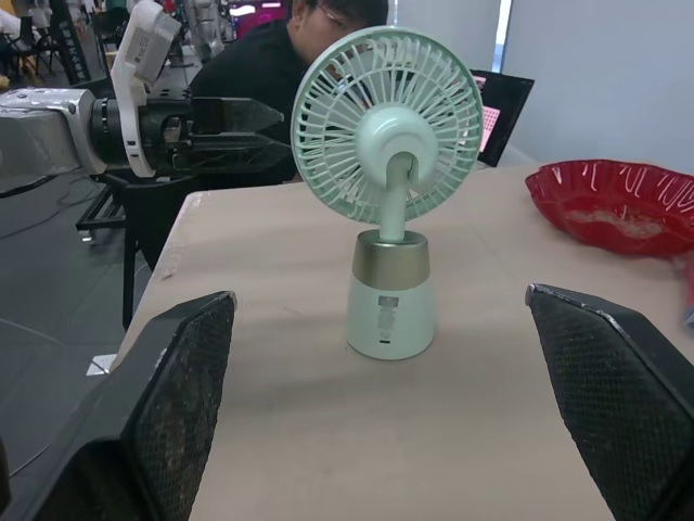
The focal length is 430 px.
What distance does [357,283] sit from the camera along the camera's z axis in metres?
0.340

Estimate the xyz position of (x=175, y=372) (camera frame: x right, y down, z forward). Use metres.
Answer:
(-0.028, 0.018, 0.067)

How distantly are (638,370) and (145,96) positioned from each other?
12.57 inches

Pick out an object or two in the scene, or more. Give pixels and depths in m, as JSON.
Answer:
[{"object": "person", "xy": [277, 65], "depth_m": 0.920}]

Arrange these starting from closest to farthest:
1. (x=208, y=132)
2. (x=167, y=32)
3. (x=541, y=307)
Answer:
(x=541, y=307), (x=167, y=32), (x=208, y=132)

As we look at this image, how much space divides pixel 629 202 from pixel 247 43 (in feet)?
2.653

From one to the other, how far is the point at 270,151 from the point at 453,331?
8.51 inches

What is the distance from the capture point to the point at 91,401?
59 millimetres

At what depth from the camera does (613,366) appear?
0.070m

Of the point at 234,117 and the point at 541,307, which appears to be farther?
the point at 234,117

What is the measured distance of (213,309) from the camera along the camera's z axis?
87mm

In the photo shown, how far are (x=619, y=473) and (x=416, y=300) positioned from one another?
26.2 cm

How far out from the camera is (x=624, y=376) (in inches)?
2.65

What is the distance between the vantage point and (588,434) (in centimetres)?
7.7

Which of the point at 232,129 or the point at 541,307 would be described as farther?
the point at 232,129

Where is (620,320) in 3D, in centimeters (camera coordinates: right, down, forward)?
(4.6, 1.0, 7.1)

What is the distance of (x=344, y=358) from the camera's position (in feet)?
1.153

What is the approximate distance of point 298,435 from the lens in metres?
0.289
